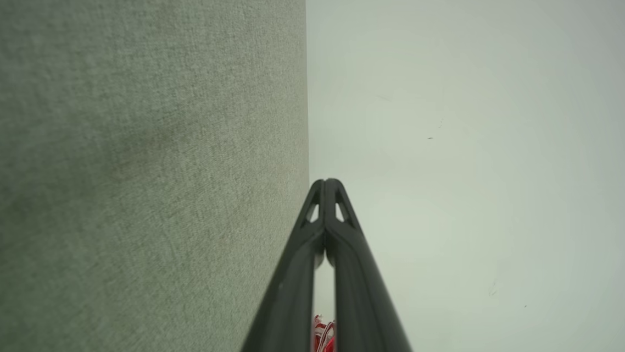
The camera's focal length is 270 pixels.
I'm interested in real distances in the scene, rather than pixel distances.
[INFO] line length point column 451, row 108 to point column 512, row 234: 168 mm
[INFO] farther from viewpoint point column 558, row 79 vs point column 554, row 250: Point column 554, row 250
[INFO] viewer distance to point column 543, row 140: 291 mm
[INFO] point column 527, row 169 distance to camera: 297 mm
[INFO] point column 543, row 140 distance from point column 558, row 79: 69 mm
